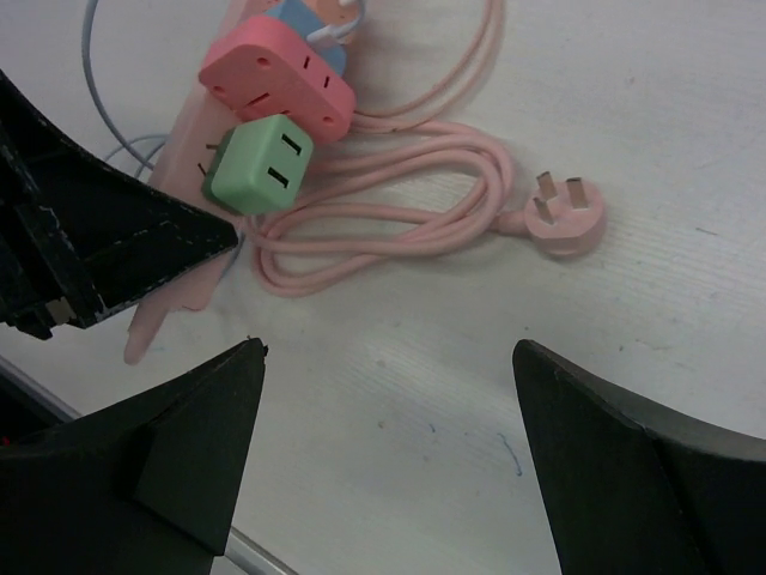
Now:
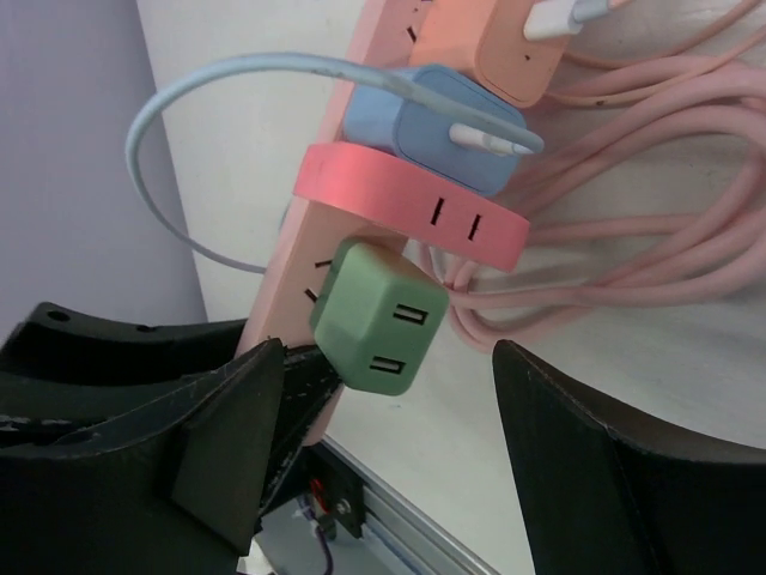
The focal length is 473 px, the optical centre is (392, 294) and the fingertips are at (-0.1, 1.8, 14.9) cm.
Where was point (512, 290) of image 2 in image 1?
[314, 242]
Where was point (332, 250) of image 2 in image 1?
[220, 136]
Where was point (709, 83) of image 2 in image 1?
[466, 137]
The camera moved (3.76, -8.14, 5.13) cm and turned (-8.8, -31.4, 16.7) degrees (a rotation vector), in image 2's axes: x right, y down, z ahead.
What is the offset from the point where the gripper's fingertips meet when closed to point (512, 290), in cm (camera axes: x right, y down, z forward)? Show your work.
Match in image 1: (314, 242)
Lens distortion: small
Corrected for the turn = (314, 242) rotated by (8.8, 31.4, -16.7) degrees = (556, 147)
Parallax in y = 147 - 290 = -143 px
Pixels from centre = 147 - 294 = -147 px
Depth = (focal length × move down - pixels from centre × move ahead) / parallax = (473 × (-8.14) - (-147) × 5.13) / (-143) = (-3850.22 - (-754.11)) / (-143) = -3096.11 / (-143) = 21.7 cm
Right of the camera = (x - centre x) × depth / focal length = (512 - 392) × 21.7 / 473 = 5.5 cm
Down from the camera = (y - centre y) × depth / focal length = (290 - 294) × 21.7 / 473 = -0.2 cm
From the fingertips = (right, down, depth) - fingertips = (5.5, -0.2, 21.7) - (-0.1, 1.8, 14.9) = (5.6, -2.0, 6.8) cm
Between the fingers? no
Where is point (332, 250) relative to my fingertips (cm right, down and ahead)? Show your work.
Match in image 1: (220, 136)
Lens distortion: small
Corrected for the turn = (220, 136) rotated by (8.8, 31.4, -16.7) degrees = (434, 83)
Parallax in y = 83 - 250 = -167 px
Pixels from centre = 83 - 294 = -211 px
Depth = (focal length × move down - pixels from centre × move ahead) / parallax = (473 × (-8.14) - (-211) × 5.13) / (-167) = (-3850.22 - (-1082.43)) / (-167) = -2767.79 / (-167) = 16.6 cm
Right of the camera = (x - centre x) × depth / focal length = (332 - 392) × 16.6 / 473 = -2.1 cm
Down from the camera = (y - centre y) × depth / focal length = (250 - 294) × 16.6 / 473 = -1.5 cm
From the fingertips = (right, down, depth) - fingertips = (-2.1, -1.5, 16.6) - (-0.1, 1.8, 14.9) = (-2.0, -3.3, 1.7) cm
Between the fingers? no
